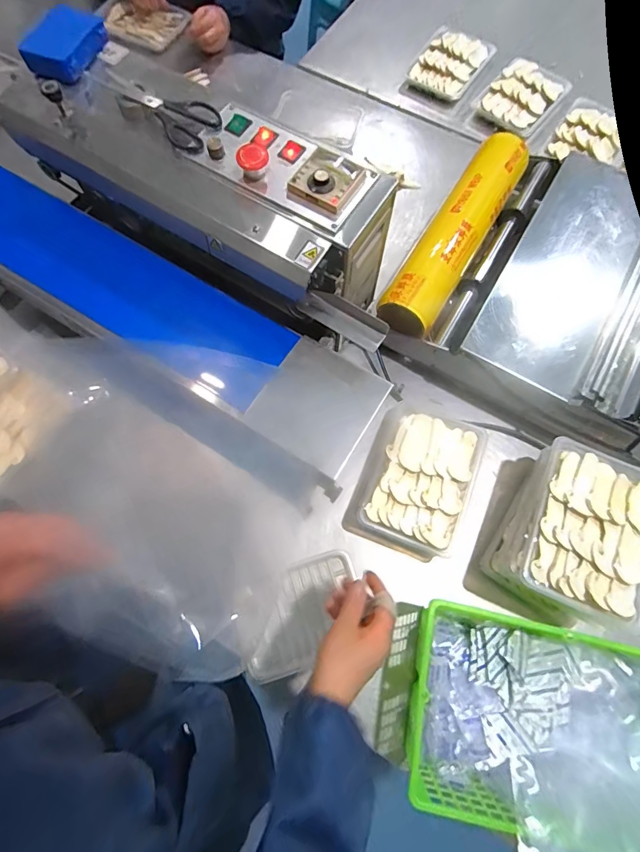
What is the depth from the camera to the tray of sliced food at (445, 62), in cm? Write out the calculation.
Edges: (470, 36), (426, 94)
Physical span parallel to the image plane ≈ 17.4 cm
Span in pixels = √((470 − 426)² + (94 − 36)²) = 73 px
Focal length ≈ 410 px
Depth = focal length × physical span / span in pixels = 410 × 17.4 / 73 = 97.7 cm
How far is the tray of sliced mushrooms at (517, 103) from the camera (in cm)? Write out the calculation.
Edges: (545, 69), (495, 127)
Physical span parallel to the image plane ≈ 17.7 cm
Span in pixels = √((545 − 495)² + (127 − 69)²) = 77 px
Depth = focal length × physical span / span in pixels = 410 × 17.7 / 77 = 94.2 cm
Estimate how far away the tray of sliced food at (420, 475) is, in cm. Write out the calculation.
Edges: (444, 420), (401, 536)
Physical span parallel to the image plane ≈ 18.7 cm
Span in pixels = √((444 − 401)² + (536 − 420)²) = 124 px
Depth = focal length × physical span / span in pixels = 410 × 18.7 / 124 = 61.8 cm
